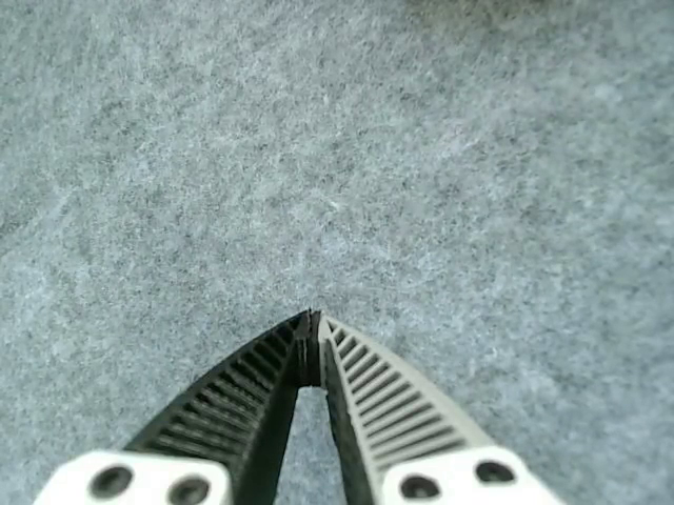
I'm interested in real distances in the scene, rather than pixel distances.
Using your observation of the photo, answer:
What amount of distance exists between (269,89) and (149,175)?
0.051 meters

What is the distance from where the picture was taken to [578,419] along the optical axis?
0.370 feet

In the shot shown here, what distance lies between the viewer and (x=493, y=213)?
0.121 meters

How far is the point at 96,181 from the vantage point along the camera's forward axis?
6.68 inches

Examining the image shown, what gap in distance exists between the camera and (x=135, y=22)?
0.545 ft

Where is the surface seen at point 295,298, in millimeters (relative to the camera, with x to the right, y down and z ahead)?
(-12, 14, 140)

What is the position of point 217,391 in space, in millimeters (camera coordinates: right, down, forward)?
(-24, 28, 95)

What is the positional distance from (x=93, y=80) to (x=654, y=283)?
18.6 centimetres

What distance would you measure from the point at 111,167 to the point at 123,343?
6.1cm

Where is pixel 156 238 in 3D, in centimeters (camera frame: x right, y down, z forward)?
(-6.0, -0.4, 15.9)

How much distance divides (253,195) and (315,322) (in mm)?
46

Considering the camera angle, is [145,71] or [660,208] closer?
[660,208]

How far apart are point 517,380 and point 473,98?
7.3 centimetres

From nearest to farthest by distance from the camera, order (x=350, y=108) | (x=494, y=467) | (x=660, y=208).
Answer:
(x=494, y=467) → (x=660, y=208) → (x=350, y=108)

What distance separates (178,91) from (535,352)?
13.4 centimetres

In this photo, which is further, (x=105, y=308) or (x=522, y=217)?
(x=105, y=308)

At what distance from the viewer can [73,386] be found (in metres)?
0.170

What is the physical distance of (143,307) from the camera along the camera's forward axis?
6.30 inches

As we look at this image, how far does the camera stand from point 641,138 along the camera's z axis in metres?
0.110

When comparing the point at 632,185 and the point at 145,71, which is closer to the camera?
the point at 632,185

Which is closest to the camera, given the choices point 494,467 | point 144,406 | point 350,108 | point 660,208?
point 494,467

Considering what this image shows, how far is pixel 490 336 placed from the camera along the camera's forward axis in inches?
4.75

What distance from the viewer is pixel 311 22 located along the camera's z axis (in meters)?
0.141
